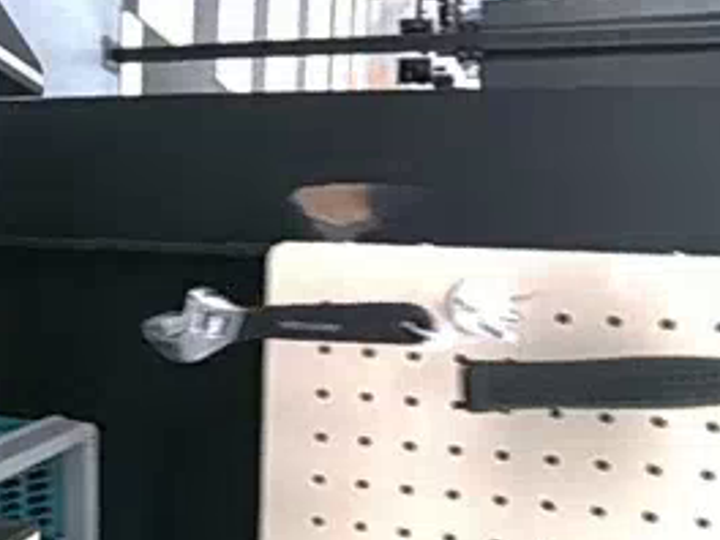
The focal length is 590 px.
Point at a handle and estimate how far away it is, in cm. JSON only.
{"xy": [672, 383], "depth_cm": 26.9}
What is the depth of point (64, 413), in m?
0.49
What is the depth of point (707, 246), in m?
0.37
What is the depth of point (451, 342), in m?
0.37
